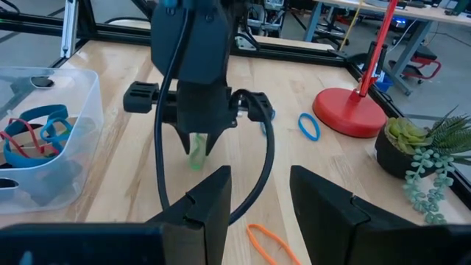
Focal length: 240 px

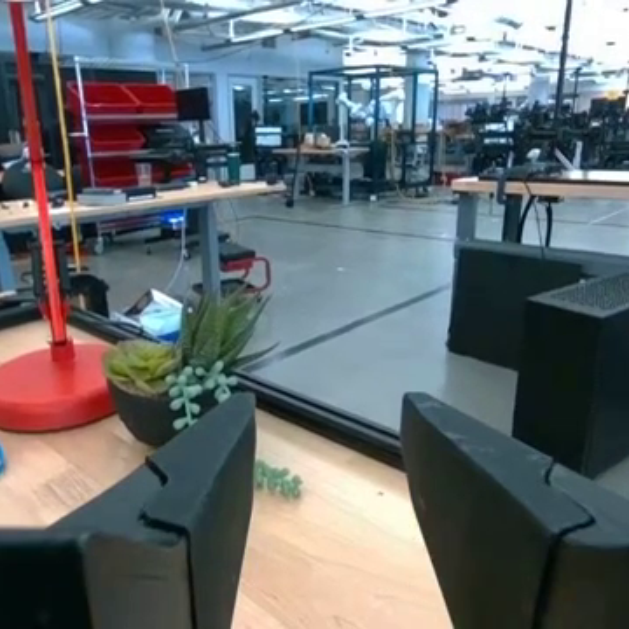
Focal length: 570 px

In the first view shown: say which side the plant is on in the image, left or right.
right
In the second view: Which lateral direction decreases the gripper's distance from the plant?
left
